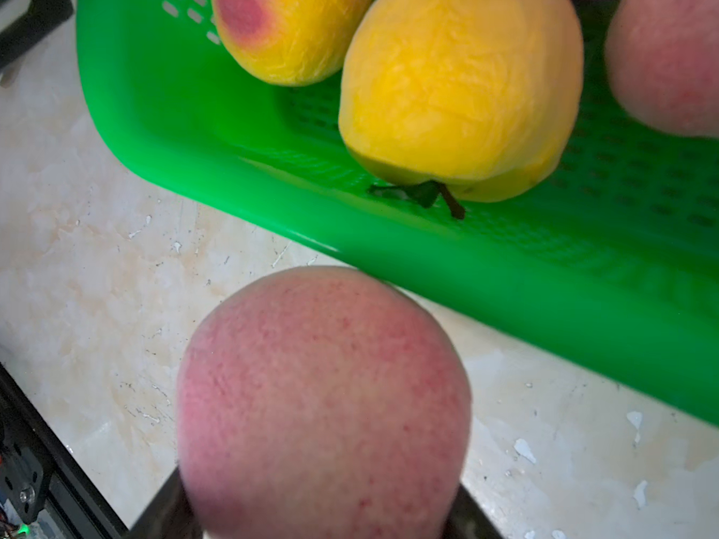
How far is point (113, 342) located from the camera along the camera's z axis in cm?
26.6

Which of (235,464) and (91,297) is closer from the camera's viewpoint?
(235,464)

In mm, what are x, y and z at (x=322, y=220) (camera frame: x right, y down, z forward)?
(-12, -13, 104)

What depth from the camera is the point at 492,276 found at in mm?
93

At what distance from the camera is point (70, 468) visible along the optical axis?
0.287m

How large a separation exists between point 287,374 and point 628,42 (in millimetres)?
132

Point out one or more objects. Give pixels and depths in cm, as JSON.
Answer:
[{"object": "bright green perforated plastic basket", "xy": [527, 270], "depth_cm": 9.2}, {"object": "round fuzzy pink peach", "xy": [321, 403], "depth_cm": 6.7}]

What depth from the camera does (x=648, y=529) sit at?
164mm

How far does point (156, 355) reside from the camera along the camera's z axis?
0.822 ft

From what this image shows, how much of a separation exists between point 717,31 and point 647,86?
21mm

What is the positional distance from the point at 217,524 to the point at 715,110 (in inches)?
6.22

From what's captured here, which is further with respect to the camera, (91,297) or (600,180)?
(91,297)

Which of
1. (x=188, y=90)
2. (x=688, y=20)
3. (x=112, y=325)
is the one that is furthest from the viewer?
(x=112, y=325)

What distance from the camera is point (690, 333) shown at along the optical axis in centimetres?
8.4

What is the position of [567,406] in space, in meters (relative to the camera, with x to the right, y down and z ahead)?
(0.088, 0.055, 0.171)

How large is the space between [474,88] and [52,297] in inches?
14.67

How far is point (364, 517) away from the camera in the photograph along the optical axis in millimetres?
65

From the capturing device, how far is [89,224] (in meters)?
0.273
